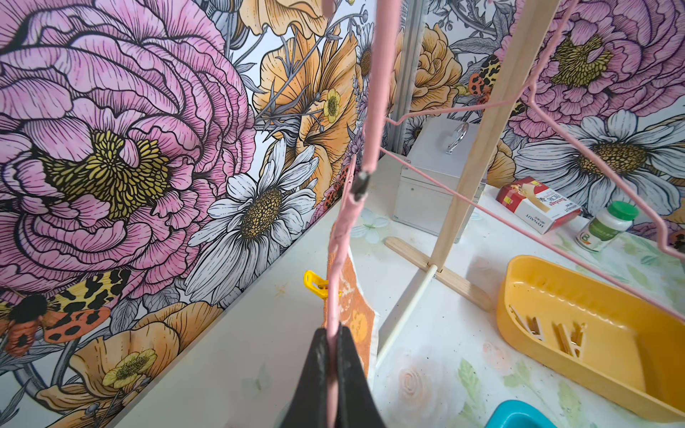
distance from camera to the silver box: 52.9 cm
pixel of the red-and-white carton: [537, 204]
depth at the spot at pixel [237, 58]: 31.0 cm
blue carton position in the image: no blue carton in view
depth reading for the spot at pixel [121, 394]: 35.8 cm
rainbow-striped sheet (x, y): not in frame
